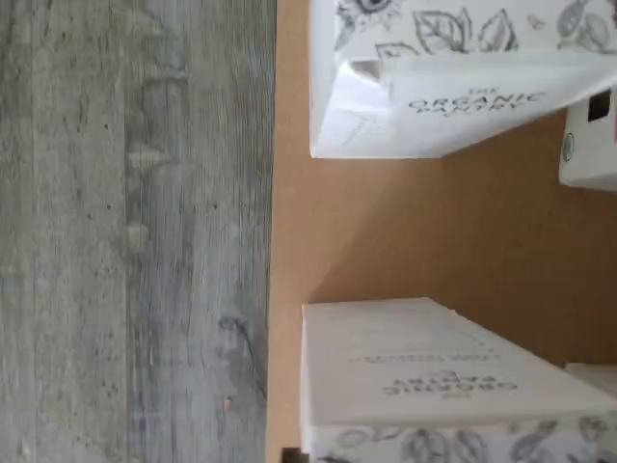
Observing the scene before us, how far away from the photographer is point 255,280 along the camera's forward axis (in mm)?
366

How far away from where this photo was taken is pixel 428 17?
109 mm

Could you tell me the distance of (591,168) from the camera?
0.856 feet

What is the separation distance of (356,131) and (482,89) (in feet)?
0.233

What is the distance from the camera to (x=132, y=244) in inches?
14.18

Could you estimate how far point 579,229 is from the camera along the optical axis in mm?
296

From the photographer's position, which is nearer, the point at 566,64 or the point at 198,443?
the point at 566,64

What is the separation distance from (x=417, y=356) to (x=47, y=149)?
281 mm

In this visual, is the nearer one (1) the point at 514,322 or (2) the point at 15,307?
(1) the point at 514,322

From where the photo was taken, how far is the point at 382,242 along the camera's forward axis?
0.297 metres

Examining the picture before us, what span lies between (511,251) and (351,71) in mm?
208

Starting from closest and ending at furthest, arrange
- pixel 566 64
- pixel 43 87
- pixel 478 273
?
pixel 566 64 → pixel 478 273 → pixel 43 87

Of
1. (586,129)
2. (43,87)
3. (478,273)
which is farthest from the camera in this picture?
(43,87)

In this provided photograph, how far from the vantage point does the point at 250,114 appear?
1.185 feet

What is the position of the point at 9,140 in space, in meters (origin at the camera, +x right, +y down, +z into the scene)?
(-0.185, -0.061, 0.353)

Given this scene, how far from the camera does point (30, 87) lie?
35.2cm

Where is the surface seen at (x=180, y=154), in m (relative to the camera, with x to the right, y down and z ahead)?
(-0.084, -0.054, 0.360)

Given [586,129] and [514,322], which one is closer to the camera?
[586,129]

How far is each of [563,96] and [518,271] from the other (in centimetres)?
18.0

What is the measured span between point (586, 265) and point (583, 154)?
0.200 ft

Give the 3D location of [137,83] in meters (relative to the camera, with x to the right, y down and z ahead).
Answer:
(-0.109, -0.097, 0.356)

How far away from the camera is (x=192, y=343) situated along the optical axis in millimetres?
365

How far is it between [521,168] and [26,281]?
0.294 m
